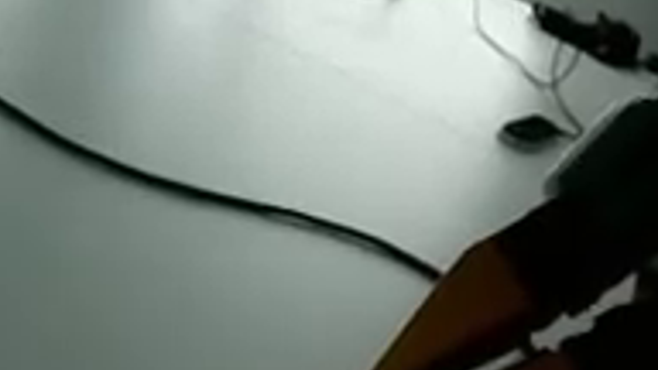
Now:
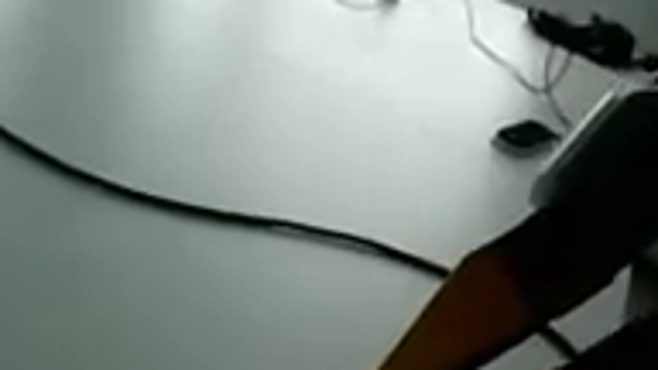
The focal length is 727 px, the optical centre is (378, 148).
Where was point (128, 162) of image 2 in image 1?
[129, 141]
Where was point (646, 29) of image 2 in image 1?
[651, 30]
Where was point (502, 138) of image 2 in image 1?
[507, 132]
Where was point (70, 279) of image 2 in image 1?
[66, 258]
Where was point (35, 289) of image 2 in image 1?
[31, 268]
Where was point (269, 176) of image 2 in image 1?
[272, 160]
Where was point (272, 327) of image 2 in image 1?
[273, 316]
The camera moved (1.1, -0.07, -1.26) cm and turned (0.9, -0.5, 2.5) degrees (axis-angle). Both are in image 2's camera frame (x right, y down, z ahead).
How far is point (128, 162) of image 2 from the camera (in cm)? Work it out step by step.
Match in image 1: (129, 141)
Lens distortion: too large to triangulate
Depth: about 57.3 cm
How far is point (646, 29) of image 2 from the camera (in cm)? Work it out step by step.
Match in image 1: (651, 30)
Lens distortion: too large to triangulate
Depth: about 215.8 cm
